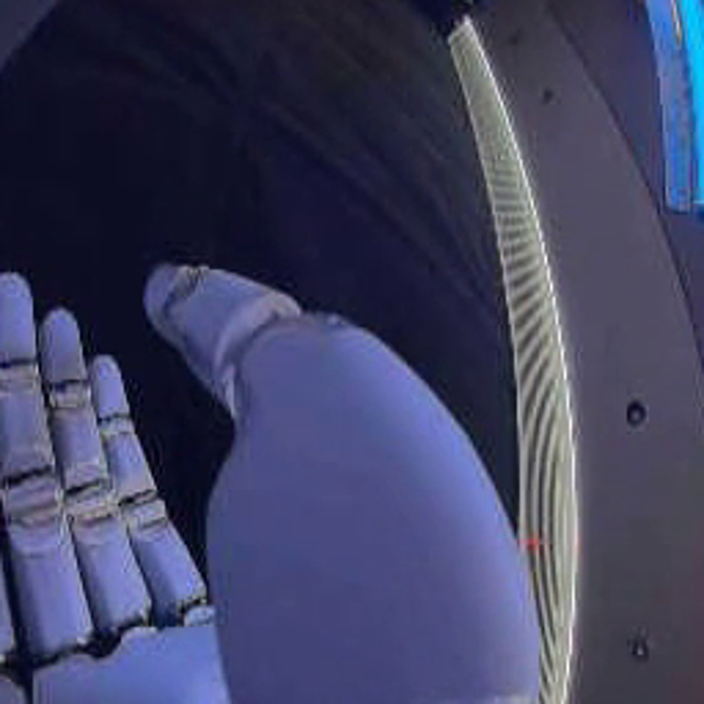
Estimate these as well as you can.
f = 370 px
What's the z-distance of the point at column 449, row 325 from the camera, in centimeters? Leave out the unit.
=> 121.7
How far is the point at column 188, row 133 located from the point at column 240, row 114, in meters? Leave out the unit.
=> 0.175
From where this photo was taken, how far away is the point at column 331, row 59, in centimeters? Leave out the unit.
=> 125.3
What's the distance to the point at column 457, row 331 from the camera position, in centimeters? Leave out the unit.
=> 124.3
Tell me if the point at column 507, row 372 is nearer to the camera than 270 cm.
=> yes
